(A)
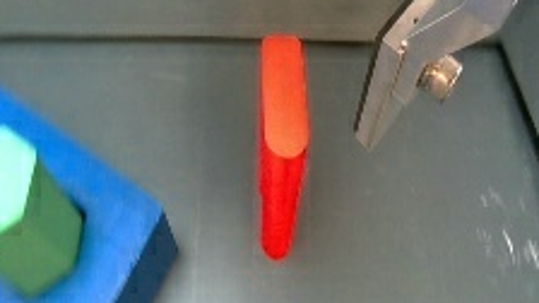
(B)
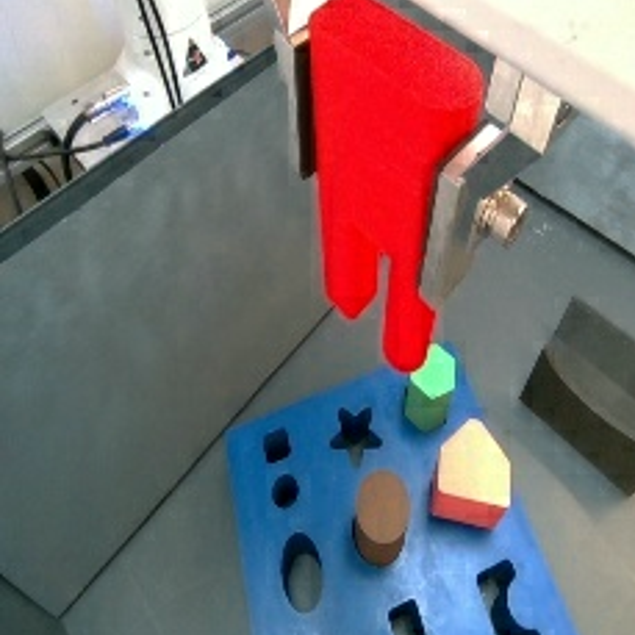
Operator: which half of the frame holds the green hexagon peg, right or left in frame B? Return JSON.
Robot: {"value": "right"}
